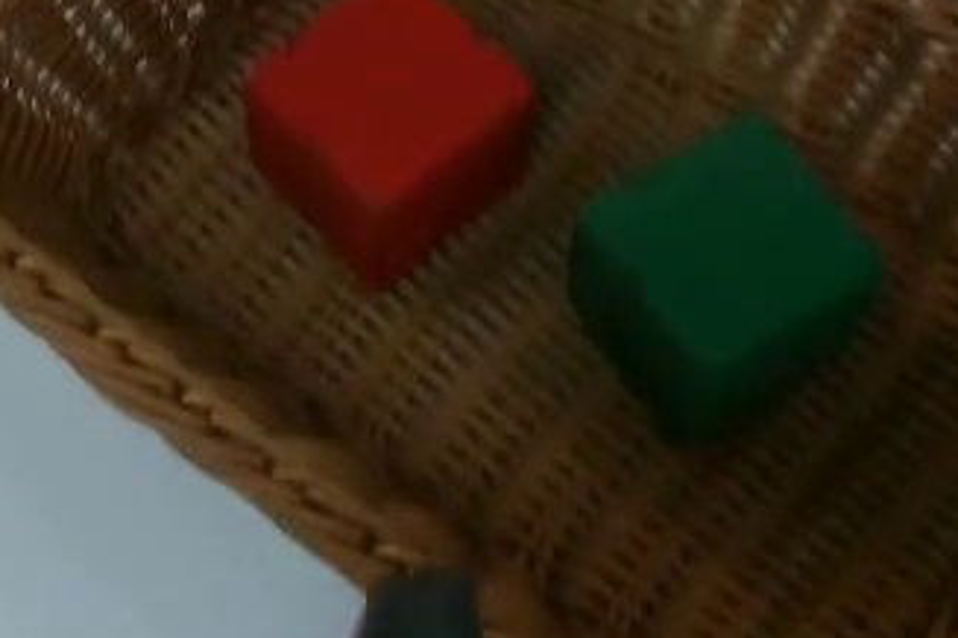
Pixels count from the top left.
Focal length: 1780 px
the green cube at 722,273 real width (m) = 0.065
